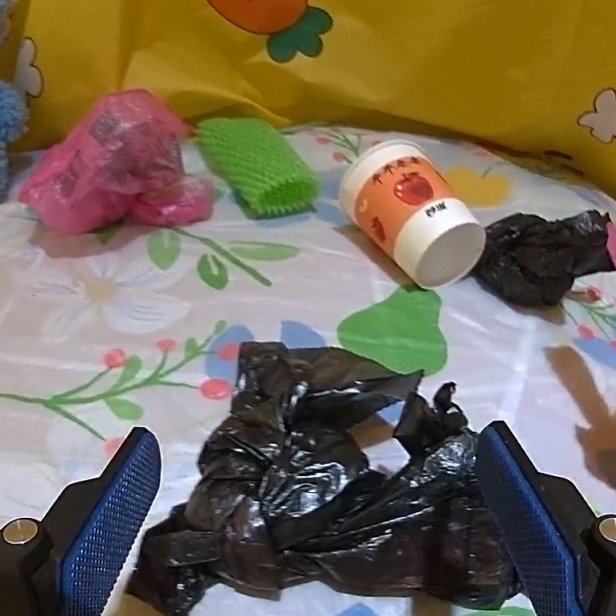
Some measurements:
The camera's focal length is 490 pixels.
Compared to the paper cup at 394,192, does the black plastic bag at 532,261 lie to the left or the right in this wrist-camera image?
Right.
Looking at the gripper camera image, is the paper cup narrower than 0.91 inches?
Nope.
